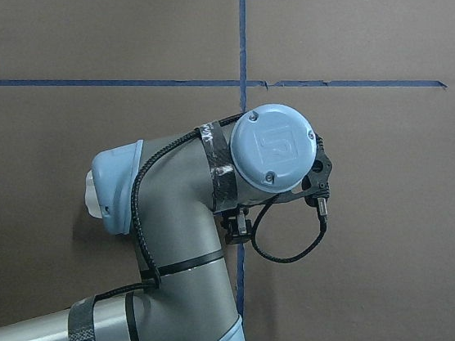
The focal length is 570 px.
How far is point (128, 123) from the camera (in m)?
0.87
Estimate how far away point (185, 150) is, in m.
0.49
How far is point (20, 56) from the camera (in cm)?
90.9
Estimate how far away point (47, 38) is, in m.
0.93
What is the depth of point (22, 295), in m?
0.78
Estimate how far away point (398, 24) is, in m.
0.94
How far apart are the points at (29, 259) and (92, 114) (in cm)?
23.4
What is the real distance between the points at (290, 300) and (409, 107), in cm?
35.0
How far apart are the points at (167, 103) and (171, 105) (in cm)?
0.7
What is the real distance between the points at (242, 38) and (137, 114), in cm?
21.1
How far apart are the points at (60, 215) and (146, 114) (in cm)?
19.7
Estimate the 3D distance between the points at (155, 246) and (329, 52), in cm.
53.9
